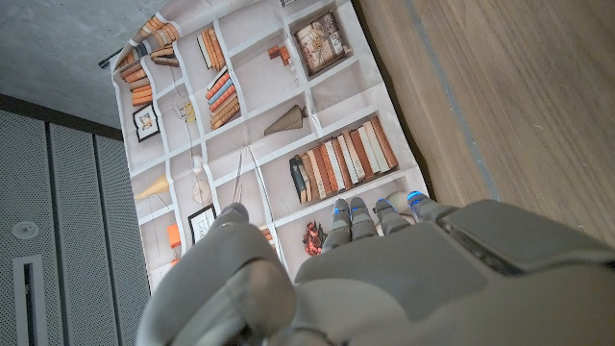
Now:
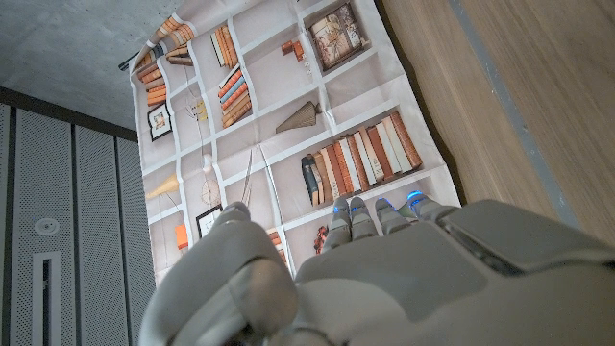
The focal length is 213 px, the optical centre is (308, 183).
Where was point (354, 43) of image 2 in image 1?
[337, 50]
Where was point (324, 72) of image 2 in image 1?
[309, 77]
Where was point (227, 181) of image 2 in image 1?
[218, 181]
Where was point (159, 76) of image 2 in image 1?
[144, 76]
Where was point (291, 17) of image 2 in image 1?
[277, 23]
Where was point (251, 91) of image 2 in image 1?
[239, 94]
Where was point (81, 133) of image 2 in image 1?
[56, 131]
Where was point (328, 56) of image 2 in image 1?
[313, 61]
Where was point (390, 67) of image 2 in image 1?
[370, 75]
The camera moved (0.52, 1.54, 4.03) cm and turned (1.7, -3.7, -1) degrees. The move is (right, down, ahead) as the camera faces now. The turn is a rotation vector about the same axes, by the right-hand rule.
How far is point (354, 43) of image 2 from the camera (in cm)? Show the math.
In image 1: (337, 50)
Lens distortion: small, but non-square pixels can throw off triangulation
Depth ≈ 55.0 cm
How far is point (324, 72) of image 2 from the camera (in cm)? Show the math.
In image 1: (309, 77)
Lens distortion: small, but non-square pixels can throw off triangulation
Depth ≈ 57.6 cm
